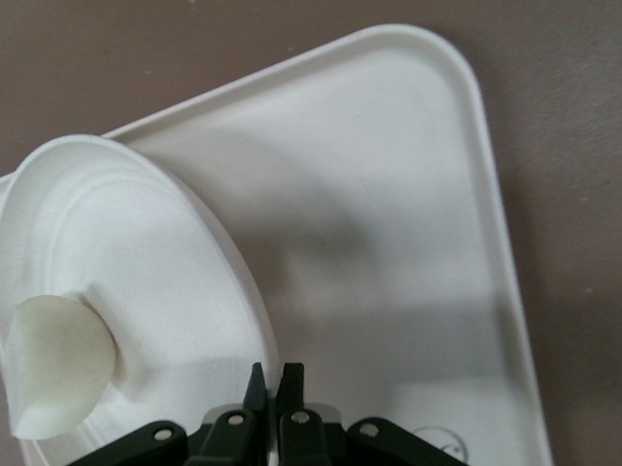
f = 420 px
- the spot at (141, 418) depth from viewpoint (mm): 208
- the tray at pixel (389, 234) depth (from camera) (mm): 165
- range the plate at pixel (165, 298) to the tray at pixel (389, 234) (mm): 103
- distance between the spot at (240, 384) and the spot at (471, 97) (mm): 143
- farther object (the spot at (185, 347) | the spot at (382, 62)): spot at (185, 347)
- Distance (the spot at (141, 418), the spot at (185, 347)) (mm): 57
